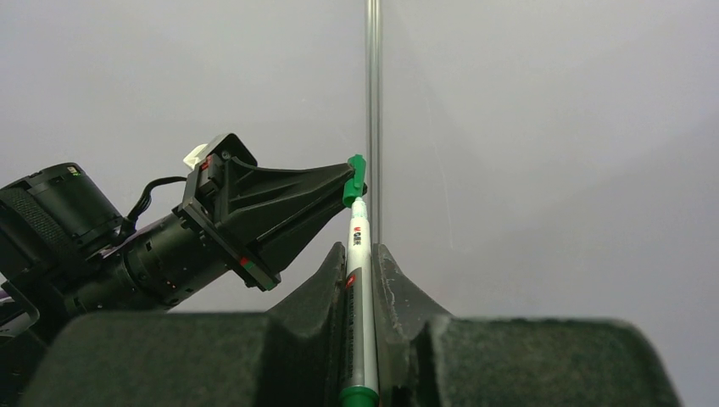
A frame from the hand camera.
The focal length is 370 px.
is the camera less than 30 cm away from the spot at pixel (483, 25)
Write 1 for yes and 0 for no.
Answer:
0
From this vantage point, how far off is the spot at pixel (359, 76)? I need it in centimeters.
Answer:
91.6 cm
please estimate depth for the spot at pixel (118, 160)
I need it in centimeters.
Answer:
57.9 cm
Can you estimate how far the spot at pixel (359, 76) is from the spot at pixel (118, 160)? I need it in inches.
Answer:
22.3 in
